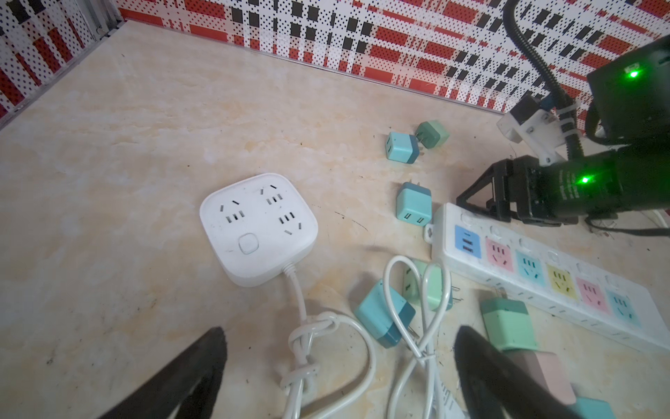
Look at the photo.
Nudge the teal cube-shaped charger plug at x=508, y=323 a little leftward in the picture: are the white socket block at x=257, y=217 and the teal cube-shaped charger plug then closer together or further apart?
[A] further apart
[B] closer together
Answer:
[B]
Leave the leftmost of the two items and take the other. Which one gets taken, the power strip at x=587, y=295 or the white socket block at x=257, y=217?
[A] the power strip
[B] the white socket block
Answer:
[A]
If you push the power strip toward the centre of the photo, on which side of it are you, right or left?
[A] right
[B] left
Answer:
[A]
In a y-up frame laid over the photo, is the y component of the offset vector from the power strip toward the white socket block at x=257, y=217 positive or negative?
[A] positive
[B] negative
Answer:
[A]
A puck slides from the teal cube-shaped charger plug horizontally toward the right border of the image. Will it go over the image's central vertical line?
[A] no
[B] yes
Answer:
[A]
